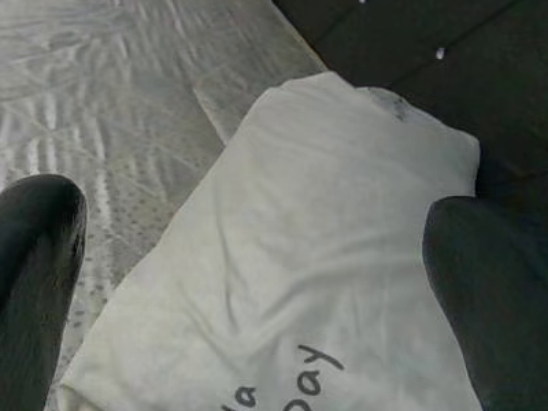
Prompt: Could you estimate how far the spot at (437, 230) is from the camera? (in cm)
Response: 10.4 centimetres

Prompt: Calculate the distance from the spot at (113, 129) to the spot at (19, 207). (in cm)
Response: 71.7 centimetres

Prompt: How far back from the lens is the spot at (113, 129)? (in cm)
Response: 76.5 centimetres

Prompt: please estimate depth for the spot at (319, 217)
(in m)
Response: 0.485 metres

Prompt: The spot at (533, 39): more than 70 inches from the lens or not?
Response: No

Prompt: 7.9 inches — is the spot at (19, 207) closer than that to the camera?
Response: Yes

